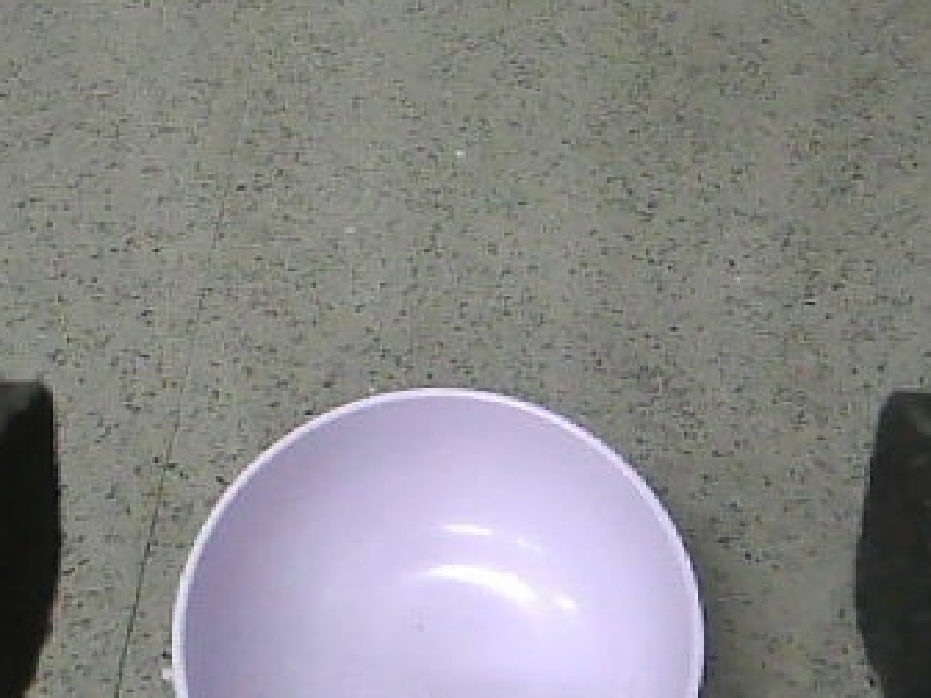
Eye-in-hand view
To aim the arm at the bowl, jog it 0.7 cm left and 19.5 cm down.
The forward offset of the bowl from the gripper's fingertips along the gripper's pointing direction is 22.3 cm.
